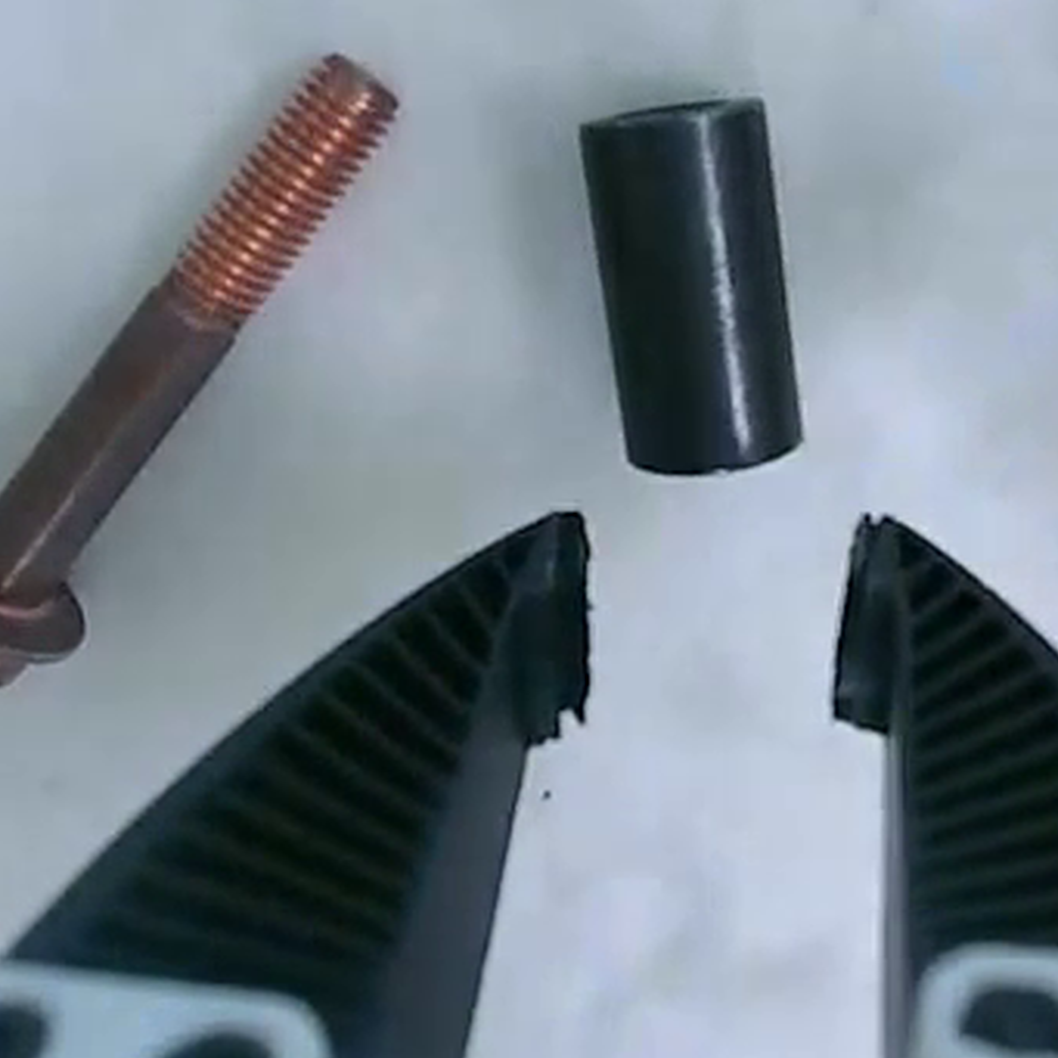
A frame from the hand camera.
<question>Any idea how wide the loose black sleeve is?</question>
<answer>0.8 inches</answer>
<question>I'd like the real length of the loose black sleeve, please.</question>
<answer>1.5 inches</answer>
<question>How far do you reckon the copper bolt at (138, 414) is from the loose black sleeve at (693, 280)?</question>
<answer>2.5 inches</answer>
